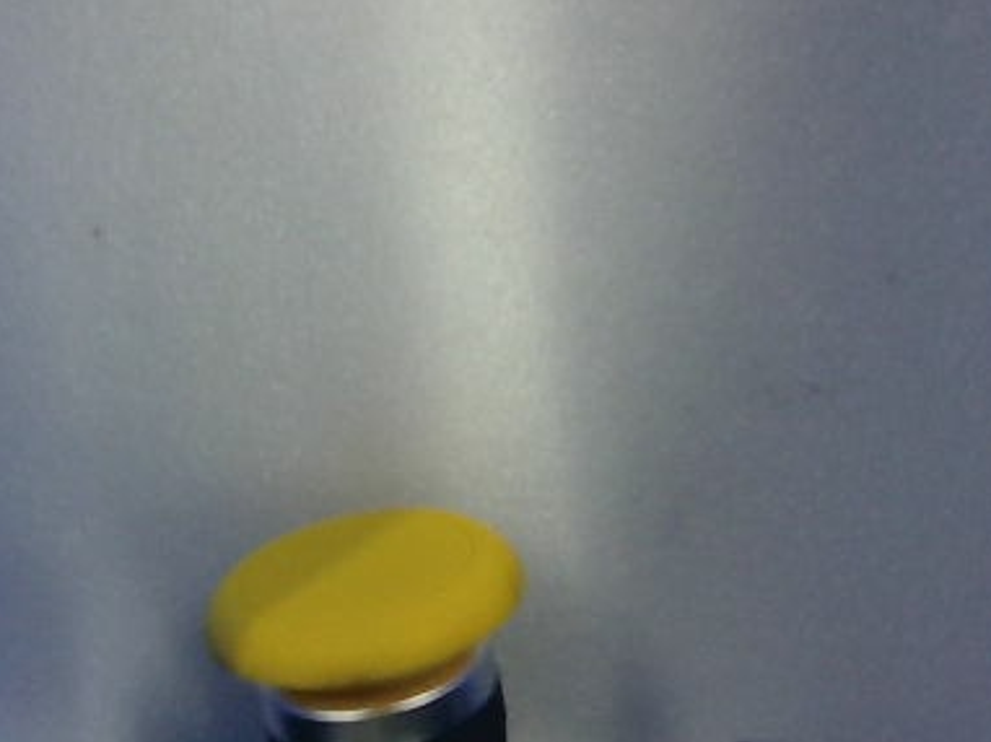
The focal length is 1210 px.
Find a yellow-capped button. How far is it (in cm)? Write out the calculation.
Position in the image: (382, 600)
Endpoints: (208, 624), (522, 581)
Size in pixels = sqrt((522 - 208)^2 + (624 - 581)^2) = 317 px
True size: about 4.1 cm
Distance from the camera = focal length * true size / size in pixels = 1210 * 4.1 / 317 = 15.6 cm
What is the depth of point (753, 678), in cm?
16.6
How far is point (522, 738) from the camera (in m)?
0.17
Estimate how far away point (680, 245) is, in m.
0.16
